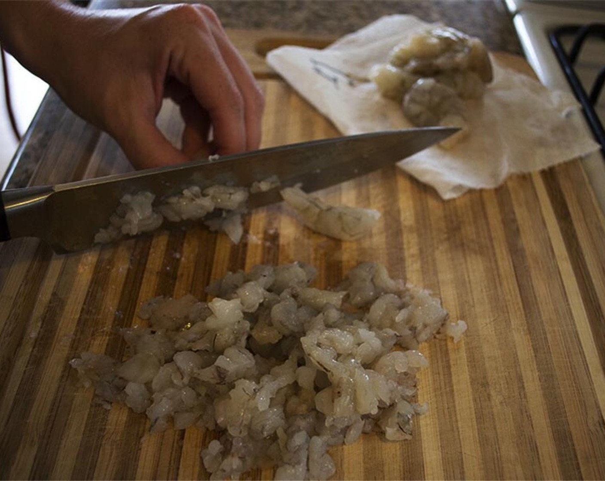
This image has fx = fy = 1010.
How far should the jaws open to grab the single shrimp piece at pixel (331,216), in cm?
1.9 centimeters
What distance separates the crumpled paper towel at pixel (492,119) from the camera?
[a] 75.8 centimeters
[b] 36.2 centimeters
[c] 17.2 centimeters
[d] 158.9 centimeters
[a]
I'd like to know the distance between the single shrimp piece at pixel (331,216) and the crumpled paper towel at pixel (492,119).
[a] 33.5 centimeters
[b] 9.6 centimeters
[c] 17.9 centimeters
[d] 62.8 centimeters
[c]
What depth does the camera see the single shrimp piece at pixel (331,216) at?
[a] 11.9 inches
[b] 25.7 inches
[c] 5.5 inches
[b]
